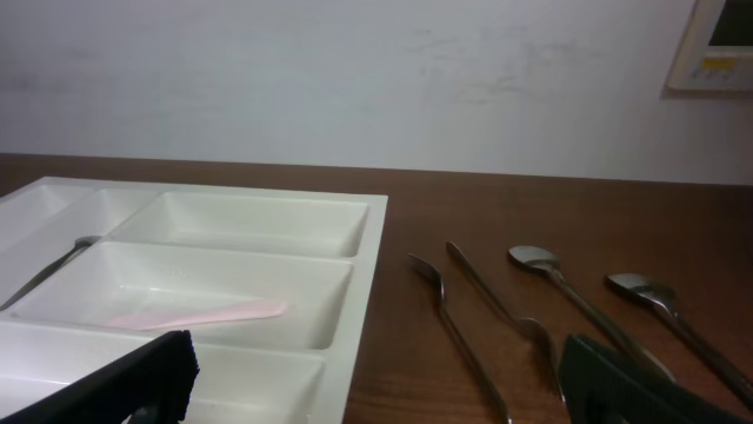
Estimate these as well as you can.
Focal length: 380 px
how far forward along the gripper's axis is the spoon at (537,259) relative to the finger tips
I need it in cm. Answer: roughly 27.4 centimetres
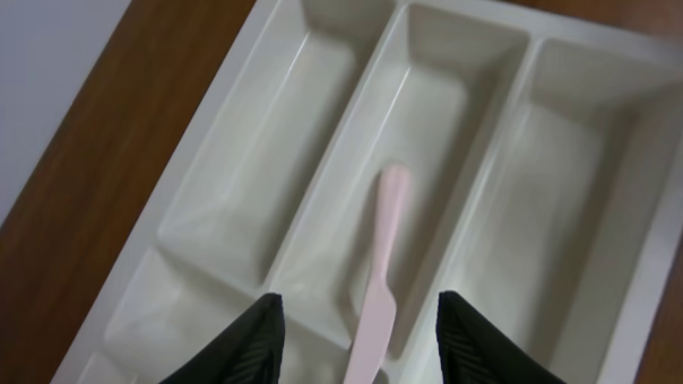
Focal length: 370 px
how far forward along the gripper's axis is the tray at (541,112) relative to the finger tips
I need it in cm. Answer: roughly 21.0 centimetres
